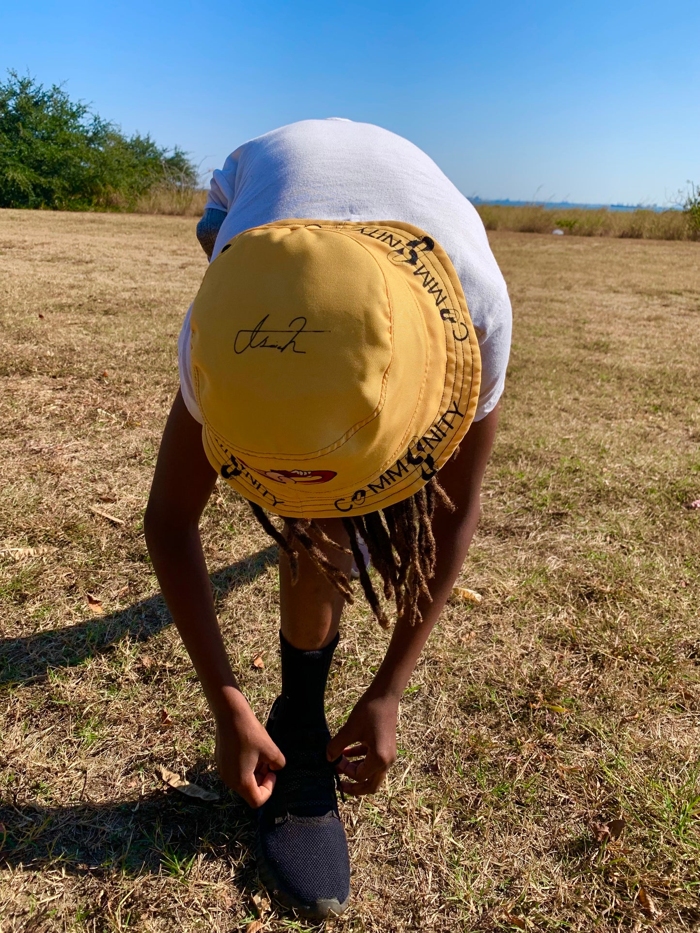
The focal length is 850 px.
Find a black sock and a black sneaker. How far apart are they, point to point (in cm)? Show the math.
Black sock: pixel (305, 683), depth ≈ 117.5 cm
Black sneaker: pixel (303, 826), depth ≈ 108.9 cm
Gap across the image ≈ 16.1 cm
Depth gap = 117.5 - 108.9 = 8.6 cm
Distance = √(gap across the image² + depth gap²) = √(16.1² + 8.6²) = 18.3 cm
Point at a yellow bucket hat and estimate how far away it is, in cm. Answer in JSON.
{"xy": [333, 366], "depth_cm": 72.3}
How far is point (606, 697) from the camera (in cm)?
134.5
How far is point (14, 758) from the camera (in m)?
1.173
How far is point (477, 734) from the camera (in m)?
1.271
